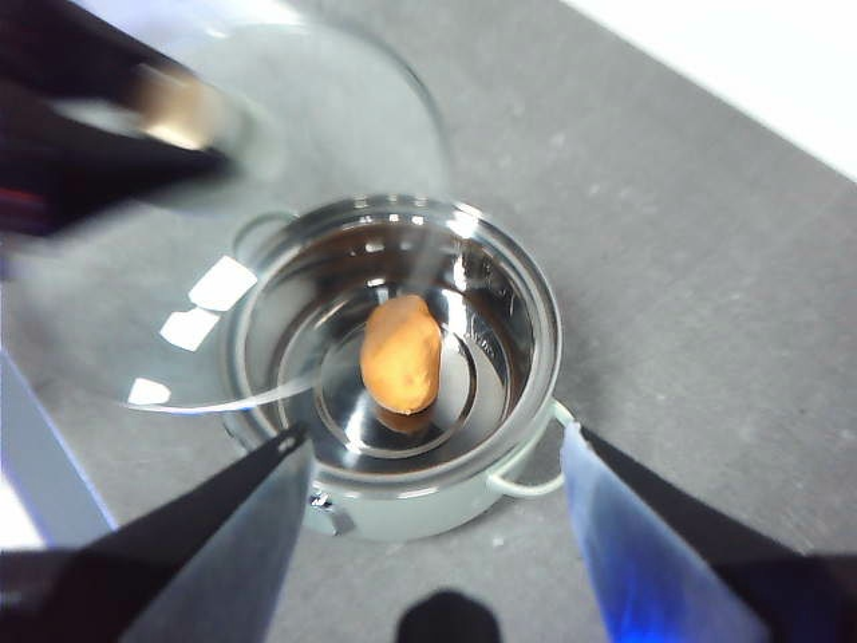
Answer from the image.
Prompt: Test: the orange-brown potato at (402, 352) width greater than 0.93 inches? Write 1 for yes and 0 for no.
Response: 1

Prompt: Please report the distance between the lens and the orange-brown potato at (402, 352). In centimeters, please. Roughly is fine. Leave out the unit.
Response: 44

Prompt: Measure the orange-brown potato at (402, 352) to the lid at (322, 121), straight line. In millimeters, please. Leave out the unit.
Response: 386

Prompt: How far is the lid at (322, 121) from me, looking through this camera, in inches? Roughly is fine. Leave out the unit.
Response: 28

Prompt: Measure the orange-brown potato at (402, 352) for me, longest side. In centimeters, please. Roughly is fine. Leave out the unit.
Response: 9

